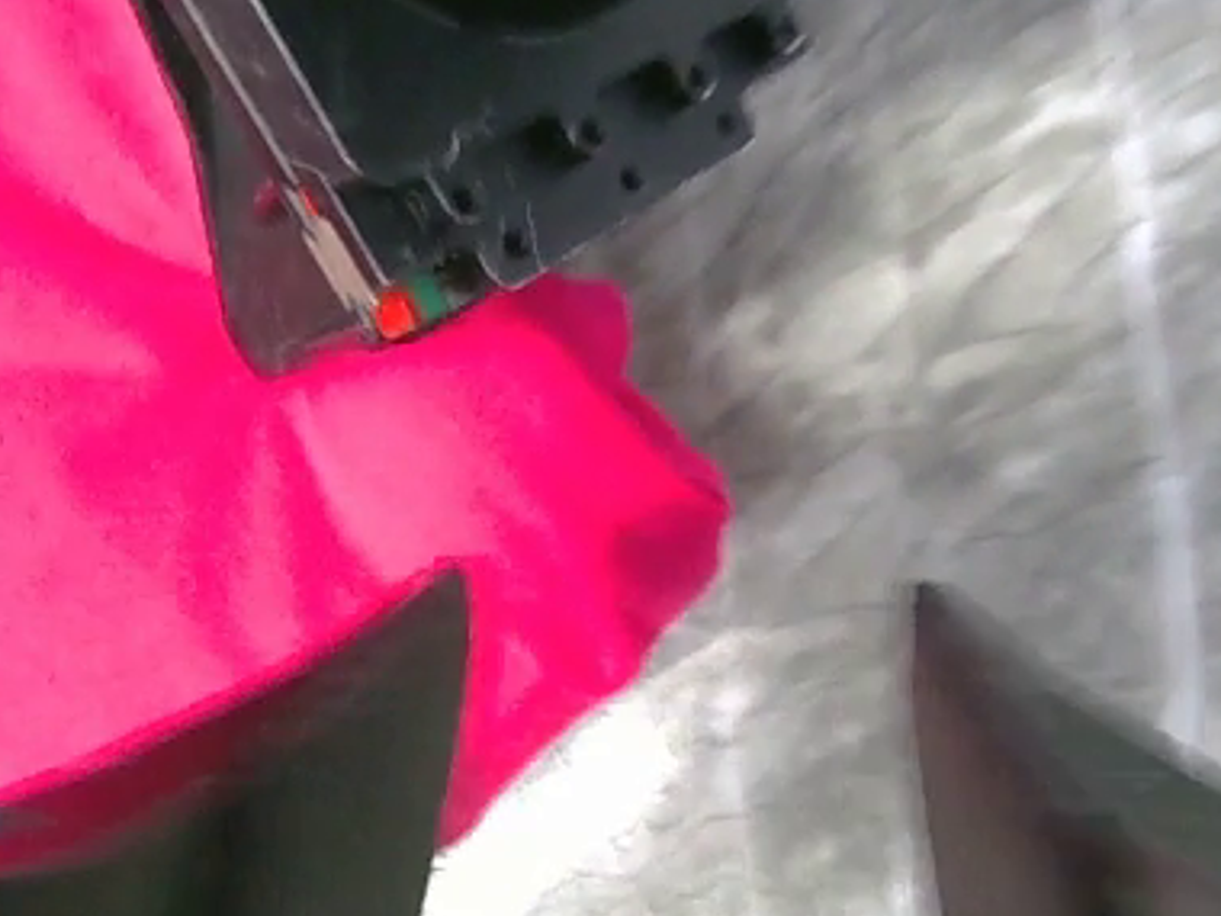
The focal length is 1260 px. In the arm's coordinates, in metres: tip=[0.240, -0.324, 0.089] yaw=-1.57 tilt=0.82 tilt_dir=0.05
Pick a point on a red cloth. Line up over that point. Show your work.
Red cloth: pixel (24, 525)
Going straight down, the gripper lands at: (727, 533)
Error right in the image ≈ -0.126 m
Error up in the image ≈ 0.000 m
Image right, in the arm's axes = (cos(yaw), sin(yaw)) = (cos(-1.57), sin(-1.57)) = (0.001, -1.000)
Image up, in the arm's axes = (-sin(yaw), cos(yaw)) = (1.000, 0.001)
Move = error right × image right + error up × image up = -0.126 × (0.001, -1.000) + 0.000 × (1.000, 0.001) = (0.000, 0.126) m
Target = tip + move = (0.240, -0.324) + (0.000, 0.126) = (0.240, -0.198) m
Length of the move = √(0.000² + 0.126²) = 0.126 m
Lined up before moving (within 0.02 m)? 0.126 ≥ 0.02, so no
